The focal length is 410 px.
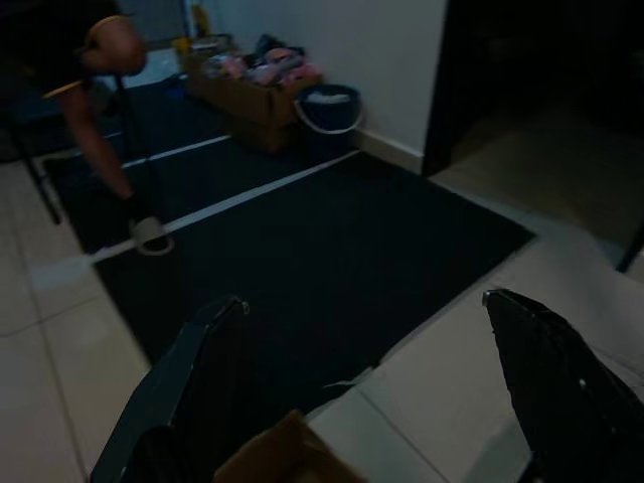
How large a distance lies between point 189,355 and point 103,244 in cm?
142.0

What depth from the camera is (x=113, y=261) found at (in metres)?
1.253

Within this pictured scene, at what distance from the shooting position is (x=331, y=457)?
0.667 m

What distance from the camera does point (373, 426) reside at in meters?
0.871

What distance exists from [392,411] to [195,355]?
0.905 meters

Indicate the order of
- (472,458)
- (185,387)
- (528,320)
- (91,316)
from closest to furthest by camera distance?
(185,387)
(528,320)
(472,458)
(91,316)

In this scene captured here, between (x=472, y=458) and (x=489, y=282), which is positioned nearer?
(x=472, y=458)

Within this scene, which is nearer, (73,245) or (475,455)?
(475,455)

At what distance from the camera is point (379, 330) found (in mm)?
1054

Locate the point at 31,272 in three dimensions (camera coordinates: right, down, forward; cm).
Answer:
(-87.7, 9.0, 122.0)

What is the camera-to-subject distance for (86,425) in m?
0.866

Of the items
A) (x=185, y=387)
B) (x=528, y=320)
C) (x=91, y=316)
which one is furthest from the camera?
(x=91, y=316)

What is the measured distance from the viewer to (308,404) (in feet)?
2.967

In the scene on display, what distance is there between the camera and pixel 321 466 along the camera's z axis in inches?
28.88

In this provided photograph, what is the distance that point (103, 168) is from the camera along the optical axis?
4.032 ft

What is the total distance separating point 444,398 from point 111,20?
1.243m

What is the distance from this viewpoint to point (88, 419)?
876 mm

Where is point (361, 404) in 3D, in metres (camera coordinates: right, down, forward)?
(0.083, 0.360, 0.907)

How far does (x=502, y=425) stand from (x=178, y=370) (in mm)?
968

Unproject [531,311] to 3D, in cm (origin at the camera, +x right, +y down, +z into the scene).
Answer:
(4.8, 1.6, 9.4)

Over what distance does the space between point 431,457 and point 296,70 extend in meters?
1.528

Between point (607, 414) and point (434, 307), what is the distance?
108.8 centimetres

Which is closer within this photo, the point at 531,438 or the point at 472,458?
the point at 531,438
